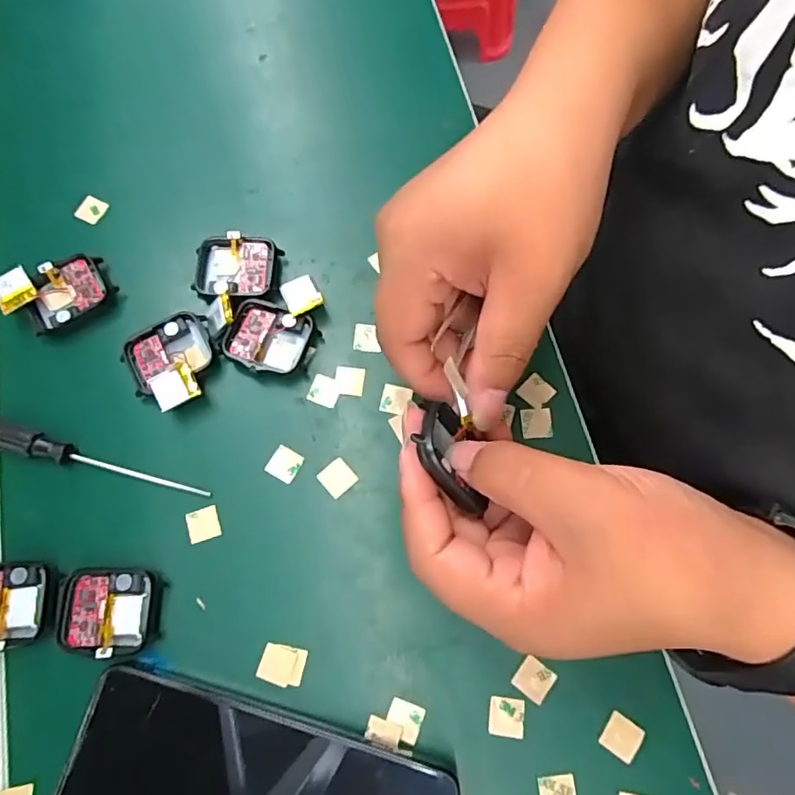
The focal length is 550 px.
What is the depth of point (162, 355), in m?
0.280
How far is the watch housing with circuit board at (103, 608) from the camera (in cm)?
25.6
